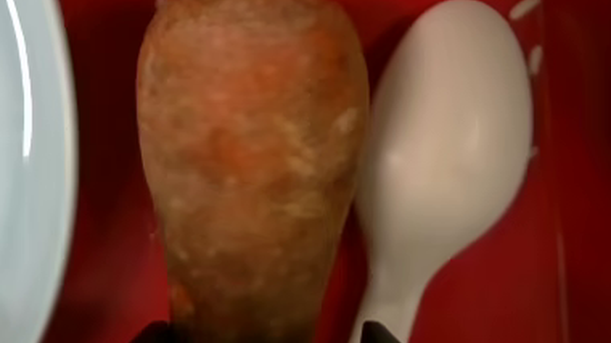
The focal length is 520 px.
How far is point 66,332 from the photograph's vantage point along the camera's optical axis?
0.11 m

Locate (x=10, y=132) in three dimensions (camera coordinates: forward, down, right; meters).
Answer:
(0.094, -0.007, -0.055)

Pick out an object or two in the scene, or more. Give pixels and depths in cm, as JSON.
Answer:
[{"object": "orange-brown carrot", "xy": [246, 179], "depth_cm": 6.8}, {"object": "white plastic spoon", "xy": [439, 115], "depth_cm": 9.4}]

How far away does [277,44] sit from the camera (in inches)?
2.49

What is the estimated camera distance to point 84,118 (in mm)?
101

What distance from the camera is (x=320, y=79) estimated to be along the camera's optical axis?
0.213 feet

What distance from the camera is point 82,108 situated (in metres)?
0.10

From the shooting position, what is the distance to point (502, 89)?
96 mm

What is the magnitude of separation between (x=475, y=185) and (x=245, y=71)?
0.05 metres

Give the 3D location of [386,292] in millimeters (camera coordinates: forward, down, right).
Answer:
(108, 25, 16)

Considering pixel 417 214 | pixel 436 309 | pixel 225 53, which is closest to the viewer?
pixel 225 53

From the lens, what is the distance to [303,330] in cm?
8.6

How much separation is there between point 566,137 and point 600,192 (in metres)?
0.01

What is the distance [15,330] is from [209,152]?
0.07m

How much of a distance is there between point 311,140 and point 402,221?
0.04 m

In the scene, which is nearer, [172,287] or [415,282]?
[172,287]

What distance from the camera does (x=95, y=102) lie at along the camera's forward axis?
0.328 feet

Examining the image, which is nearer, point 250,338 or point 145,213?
point 250,338
